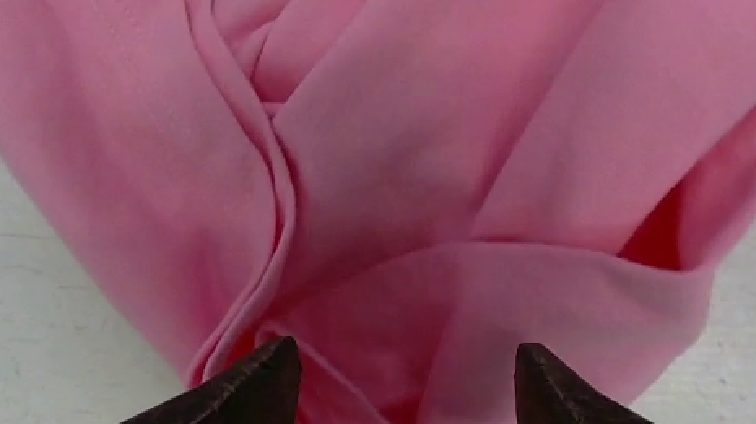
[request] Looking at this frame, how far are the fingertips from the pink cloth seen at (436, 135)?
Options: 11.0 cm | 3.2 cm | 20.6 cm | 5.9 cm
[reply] 5.9 cm
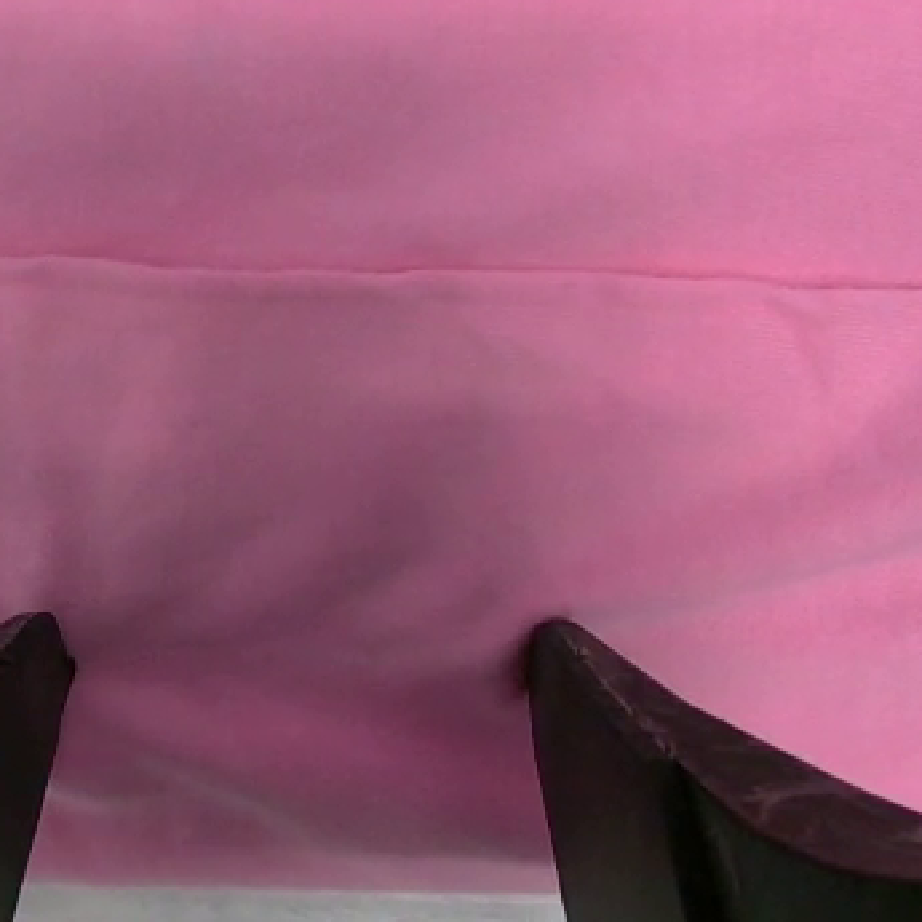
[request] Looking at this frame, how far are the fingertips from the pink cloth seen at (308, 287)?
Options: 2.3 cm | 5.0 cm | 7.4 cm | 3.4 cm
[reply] 5.0 cm
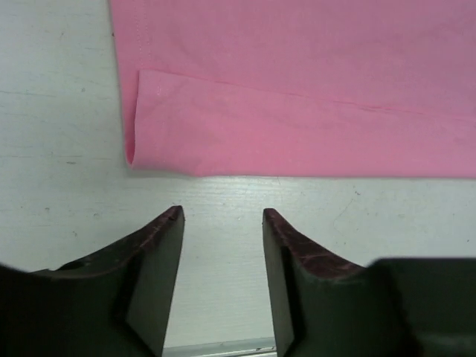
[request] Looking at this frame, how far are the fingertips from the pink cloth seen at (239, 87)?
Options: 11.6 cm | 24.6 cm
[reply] 11.6 cm
